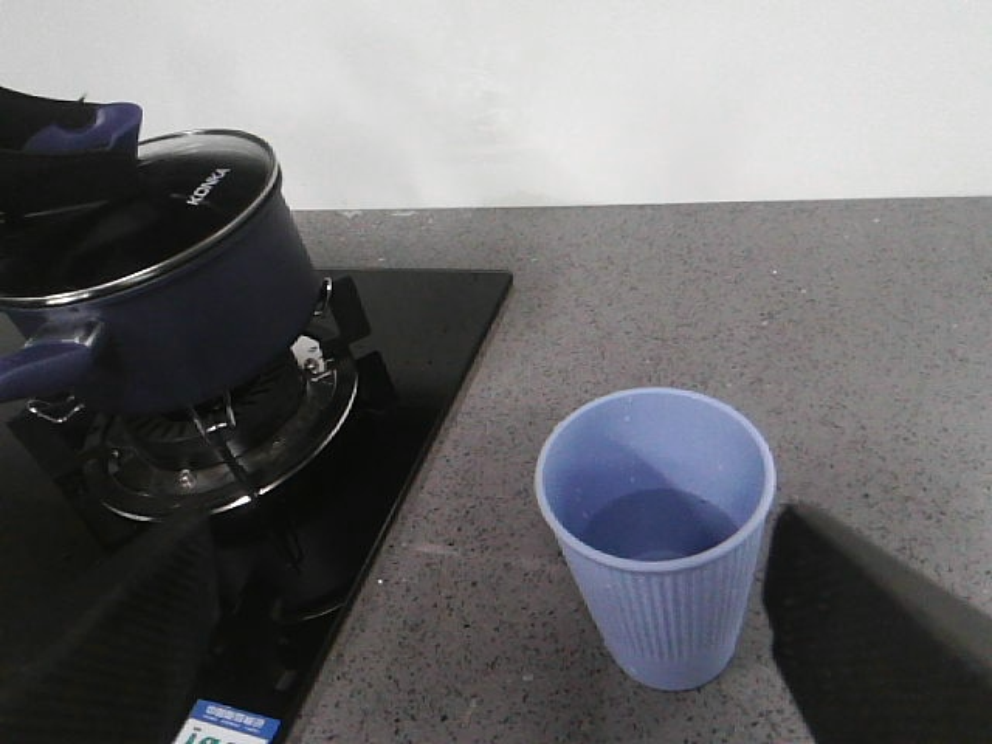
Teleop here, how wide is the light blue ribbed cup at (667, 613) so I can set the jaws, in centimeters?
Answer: That'd be about 7.6 cm.
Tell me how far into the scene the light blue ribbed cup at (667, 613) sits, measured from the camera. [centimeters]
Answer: Looks like 26.1 cm.
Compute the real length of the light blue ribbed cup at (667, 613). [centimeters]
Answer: Somewhere around 11.1 cm.
